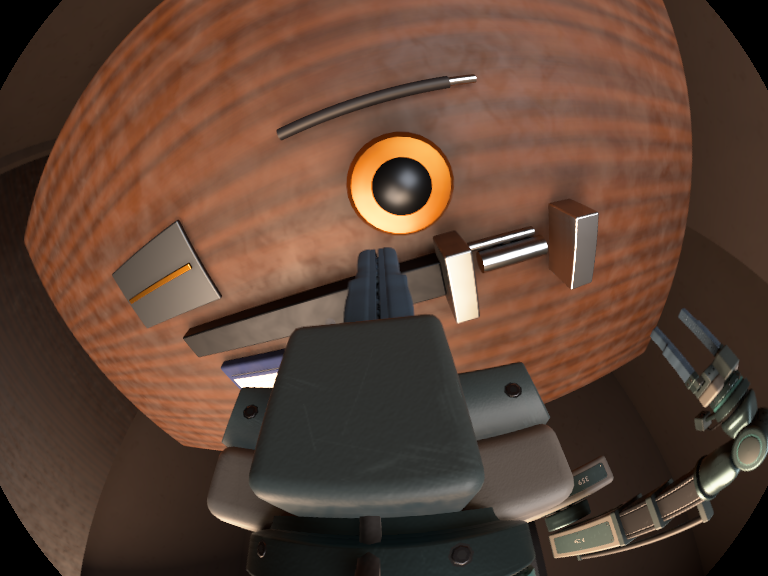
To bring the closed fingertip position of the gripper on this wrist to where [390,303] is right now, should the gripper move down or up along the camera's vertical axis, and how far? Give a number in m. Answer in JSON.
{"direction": "down", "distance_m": 0.024}

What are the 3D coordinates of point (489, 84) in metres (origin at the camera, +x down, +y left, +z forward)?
(-0.217, -0.112, 0.202)

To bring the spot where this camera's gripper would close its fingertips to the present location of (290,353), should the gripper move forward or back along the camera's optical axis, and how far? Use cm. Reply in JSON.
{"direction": "back", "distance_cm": 12.3}

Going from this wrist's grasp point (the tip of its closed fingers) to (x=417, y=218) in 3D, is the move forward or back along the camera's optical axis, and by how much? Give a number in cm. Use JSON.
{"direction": "forward", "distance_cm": 6.5}

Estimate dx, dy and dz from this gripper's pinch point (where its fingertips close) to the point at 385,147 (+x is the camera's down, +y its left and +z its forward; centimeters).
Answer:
(-10.1, -0.5, 3.0)

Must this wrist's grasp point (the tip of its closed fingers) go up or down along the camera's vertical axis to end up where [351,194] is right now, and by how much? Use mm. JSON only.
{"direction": "up", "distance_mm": 66}

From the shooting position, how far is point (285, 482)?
2.5cm

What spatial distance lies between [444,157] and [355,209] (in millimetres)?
94

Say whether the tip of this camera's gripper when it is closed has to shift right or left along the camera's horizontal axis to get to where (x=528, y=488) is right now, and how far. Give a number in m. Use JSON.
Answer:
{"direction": "right", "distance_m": 0.031}

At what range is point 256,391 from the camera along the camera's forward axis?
0.207 feet

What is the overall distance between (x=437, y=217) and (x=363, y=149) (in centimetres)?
9.2

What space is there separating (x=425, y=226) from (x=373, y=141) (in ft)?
0.30

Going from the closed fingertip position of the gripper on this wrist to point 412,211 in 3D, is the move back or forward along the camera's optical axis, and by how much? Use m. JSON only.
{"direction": "forward", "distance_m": 0.060}

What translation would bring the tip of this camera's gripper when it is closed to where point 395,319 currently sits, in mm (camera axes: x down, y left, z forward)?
(24, -6, -117)

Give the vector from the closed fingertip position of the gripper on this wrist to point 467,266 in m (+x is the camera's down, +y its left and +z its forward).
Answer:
(-0.004, -0.087, 0.084)

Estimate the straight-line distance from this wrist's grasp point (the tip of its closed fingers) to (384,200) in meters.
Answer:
0.08

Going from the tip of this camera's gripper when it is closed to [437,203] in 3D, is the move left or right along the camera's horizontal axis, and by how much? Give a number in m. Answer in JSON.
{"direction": "right", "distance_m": 0.052}

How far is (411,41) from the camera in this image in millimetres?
178

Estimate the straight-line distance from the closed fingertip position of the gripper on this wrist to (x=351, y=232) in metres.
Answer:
0.14

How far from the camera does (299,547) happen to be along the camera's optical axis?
0.91 inches
